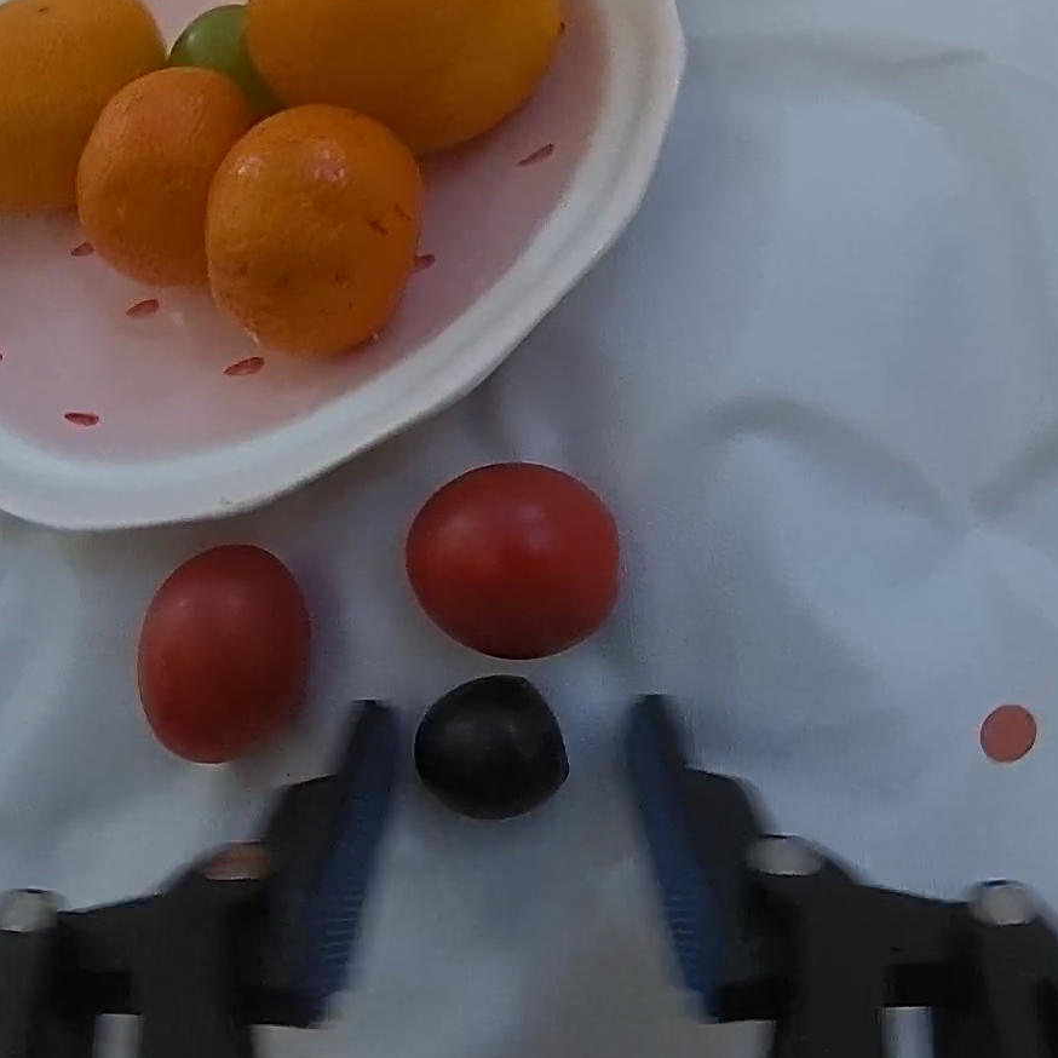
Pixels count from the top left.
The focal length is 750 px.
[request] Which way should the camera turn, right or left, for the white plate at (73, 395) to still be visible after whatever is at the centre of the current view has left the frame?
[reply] left
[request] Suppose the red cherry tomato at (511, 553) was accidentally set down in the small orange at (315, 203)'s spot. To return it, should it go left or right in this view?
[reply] right
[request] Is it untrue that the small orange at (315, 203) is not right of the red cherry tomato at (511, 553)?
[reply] no
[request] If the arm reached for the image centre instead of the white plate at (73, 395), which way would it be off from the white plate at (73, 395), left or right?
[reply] right
